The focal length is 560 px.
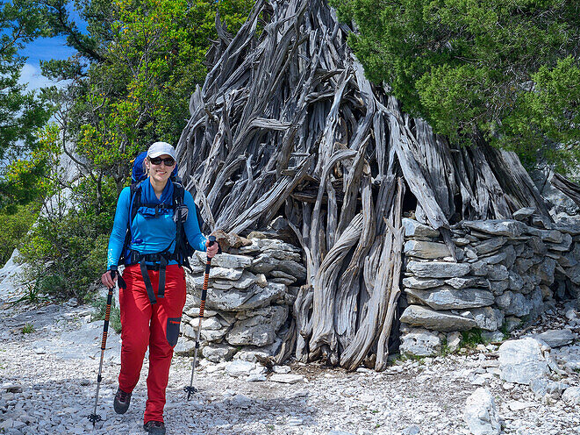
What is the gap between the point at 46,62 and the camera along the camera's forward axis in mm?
13605

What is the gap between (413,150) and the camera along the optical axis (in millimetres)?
6460

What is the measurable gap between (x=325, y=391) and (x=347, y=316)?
1.04 m

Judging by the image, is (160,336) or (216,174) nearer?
(160,336)

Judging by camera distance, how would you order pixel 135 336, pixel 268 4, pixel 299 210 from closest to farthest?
pixel 135 336
pixel 299 210
pixel 268 4

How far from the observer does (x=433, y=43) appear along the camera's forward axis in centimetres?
557

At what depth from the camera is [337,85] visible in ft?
23.8

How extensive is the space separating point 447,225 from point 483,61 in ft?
5.36

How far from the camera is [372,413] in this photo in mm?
4375

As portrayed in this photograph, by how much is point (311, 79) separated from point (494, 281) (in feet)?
10.9

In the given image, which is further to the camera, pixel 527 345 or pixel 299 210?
pixel 299 210

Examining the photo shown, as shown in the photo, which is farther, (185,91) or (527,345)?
(185,91)

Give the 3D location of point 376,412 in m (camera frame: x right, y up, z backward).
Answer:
(0.63, -1.45, -4.39)

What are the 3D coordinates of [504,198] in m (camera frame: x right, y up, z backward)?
(2.30, 0.22, -6.44)

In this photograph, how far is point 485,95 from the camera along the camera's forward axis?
4.95 meters

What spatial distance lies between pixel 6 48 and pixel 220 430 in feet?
10.8

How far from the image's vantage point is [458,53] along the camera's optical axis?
17.7 feet

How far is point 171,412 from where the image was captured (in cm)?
427

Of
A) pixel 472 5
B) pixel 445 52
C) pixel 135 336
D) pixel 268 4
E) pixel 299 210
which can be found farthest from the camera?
pixel 268 4

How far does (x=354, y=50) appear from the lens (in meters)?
6.55

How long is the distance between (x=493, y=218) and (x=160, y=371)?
3974 mm

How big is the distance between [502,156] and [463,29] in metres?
2.04

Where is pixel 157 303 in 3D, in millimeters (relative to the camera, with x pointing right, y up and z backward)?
(-923, -599, -3842)
